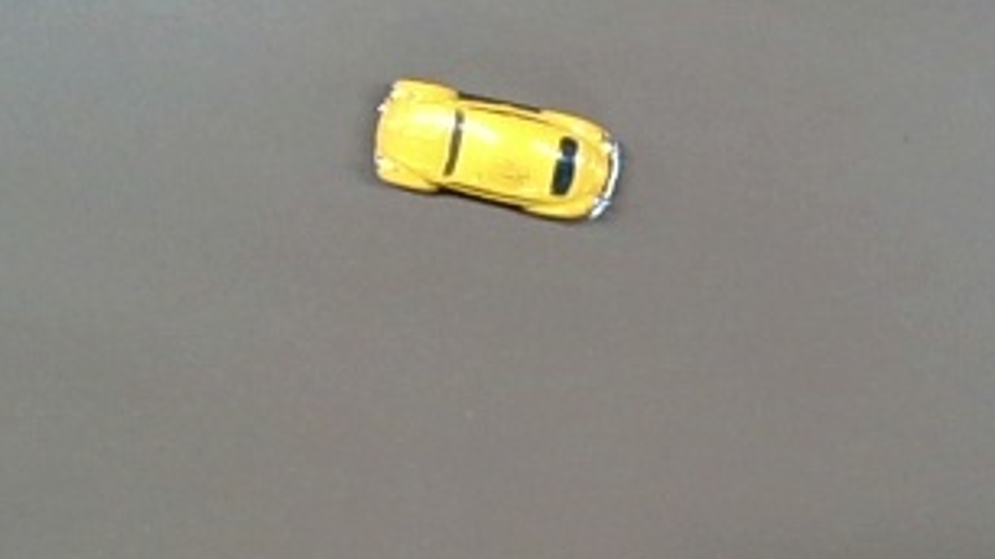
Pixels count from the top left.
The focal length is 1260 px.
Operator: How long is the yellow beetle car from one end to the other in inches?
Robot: Maybe 4.2 inches.
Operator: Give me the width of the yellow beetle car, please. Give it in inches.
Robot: I'd put it at 1.7 inches.
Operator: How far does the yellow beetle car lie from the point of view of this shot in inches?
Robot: The yellow beetle car sits about 21.7 inches away.
